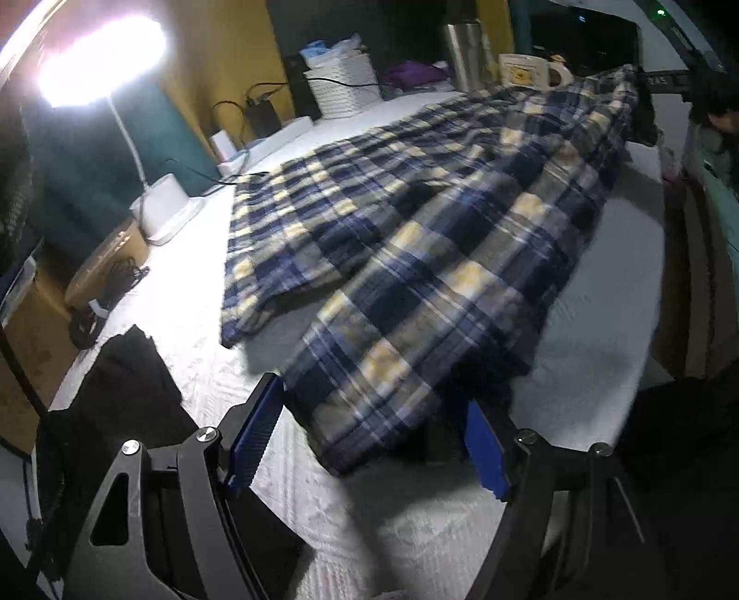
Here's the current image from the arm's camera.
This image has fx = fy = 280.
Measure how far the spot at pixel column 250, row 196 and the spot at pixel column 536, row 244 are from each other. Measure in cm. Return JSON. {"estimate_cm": 31.3}
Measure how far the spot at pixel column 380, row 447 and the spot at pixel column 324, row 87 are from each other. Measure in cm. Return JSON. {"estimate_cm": 56.3}
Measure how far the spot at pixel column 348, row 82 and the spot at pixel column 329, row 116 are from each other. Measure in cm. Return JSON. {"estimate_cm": 9.2}
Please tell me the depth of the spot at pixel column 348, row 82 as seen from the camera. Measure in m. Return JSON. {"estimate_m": 0.386}
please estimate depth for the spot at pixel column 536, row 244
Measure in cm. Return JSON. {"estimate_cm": 9.4}
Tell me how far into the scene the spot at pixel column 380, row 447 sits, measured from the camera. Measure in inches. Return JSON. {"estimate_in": 3.7}
